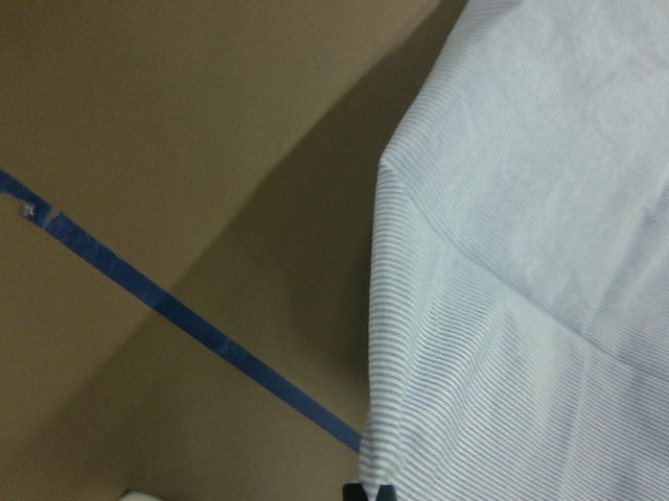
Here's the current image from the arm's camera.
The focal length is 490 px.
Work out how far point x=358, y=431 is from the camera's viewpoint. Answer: Its depth is about 255 mm.
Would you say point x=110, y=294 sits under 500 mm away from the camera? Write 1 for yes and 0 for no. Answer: 1
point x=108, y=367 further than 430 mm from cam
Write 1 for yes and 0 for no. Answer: 0
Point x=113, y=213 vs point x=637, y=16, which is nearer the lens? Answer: It's point x=113, y=213.
